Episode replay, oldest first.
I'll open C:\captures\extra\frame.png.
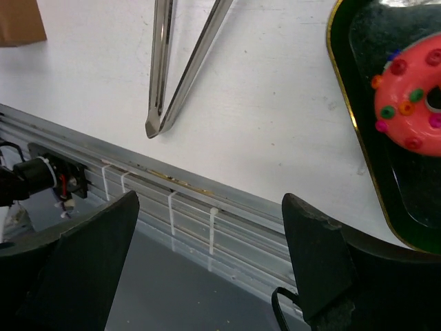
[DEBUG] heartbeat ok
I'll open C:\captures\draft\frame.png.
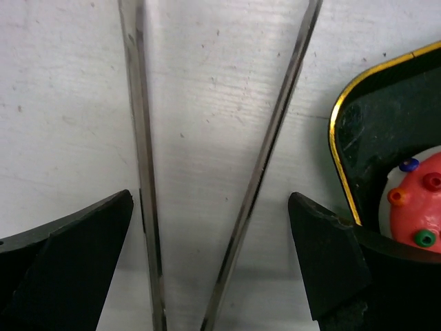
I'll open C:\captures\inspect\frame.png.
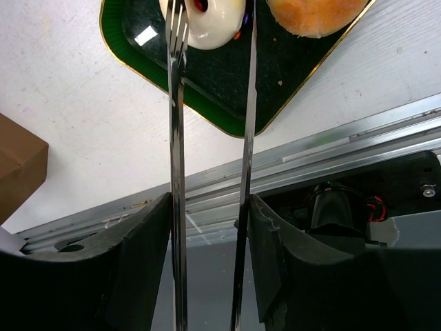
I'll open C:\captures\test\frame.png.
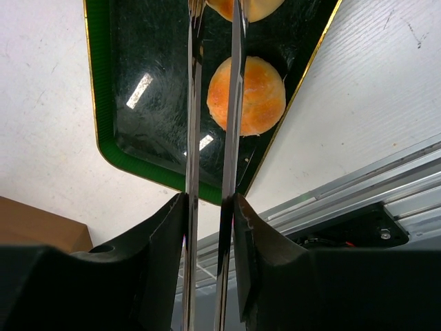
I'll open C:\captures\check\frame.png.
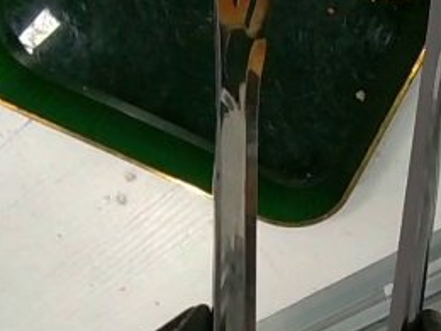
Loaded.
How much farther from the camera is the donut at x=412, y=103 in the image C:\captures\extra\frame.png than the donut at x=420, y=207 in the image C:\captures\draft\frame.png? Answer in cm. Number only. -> 3.1
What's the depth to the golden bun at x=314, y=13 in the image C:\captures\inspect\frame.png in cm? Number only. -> 17.3
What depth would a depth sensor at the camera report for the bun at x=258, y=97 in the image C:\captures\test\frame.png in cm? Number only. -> 20.5
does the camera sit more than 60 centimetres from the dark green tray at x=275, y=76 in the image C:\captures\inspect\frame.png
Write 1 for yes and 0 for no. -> 0
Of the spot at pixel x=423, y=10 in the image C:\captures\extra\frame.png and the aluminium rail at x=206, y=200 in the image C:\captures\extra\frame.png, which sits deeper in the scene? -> aluminium rail at x=206, y=200 in the image C:\captures\extra\frame.png
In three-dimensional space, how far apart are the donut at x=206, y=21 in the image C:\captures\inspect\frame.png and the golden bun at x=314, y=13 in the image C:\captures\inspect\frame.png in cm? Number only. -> 7.8
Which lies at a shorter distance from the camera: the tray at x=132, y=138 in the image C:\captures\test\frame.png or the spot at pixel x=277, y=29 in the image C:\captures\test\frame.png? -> spot at pixel x=277, y=29 in the image C:\captures\test\frame.png
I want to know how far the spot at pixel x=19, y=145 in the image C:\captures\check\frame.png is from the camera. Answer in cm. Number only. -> 35.6
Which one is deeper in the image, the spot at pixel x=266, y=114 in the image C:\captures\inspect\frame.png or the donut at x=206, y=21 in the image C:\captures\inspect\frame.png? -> spot at pixel x=266, y=114 in the image C:\captures\inspect\frame.png
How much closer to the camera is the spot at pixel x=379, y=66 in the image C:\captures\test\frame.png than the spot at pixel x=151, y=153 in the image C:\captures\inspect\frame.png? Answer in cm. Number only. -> 15.7
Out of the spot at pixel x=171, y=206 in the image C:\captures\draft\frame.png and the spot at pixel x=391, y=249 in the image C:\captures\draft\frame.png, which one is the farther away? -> spot at pixel x=171, y=206 in the image C:\captures\draft\frame.png
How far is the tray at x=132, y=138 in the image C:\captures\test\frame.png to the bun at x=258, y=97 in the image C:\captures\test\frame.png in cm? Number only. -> 17.7
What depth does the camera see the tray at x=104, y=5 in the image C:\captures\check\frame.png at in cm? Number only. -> 30.2
